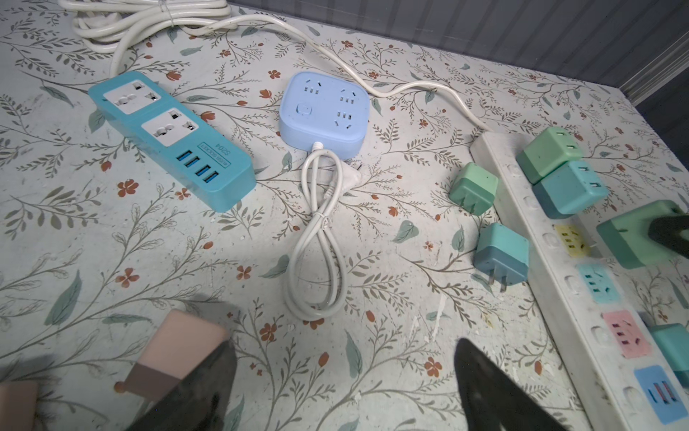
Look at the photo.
> Scanning the image right to left, which of the turquoise power strip near (x=183, y=144) or the free pink socket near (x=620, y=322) would the arm reach last?
the turquoise power strip
> If the camera wanted to lean toward the free pink socket, which way would it lean, left or right?
right
> Assuming grippers parked at each side edge of the image and the closer one picks things up, will the left gripper pick up the turquoise power strip near (x=183, y=144)?
yes
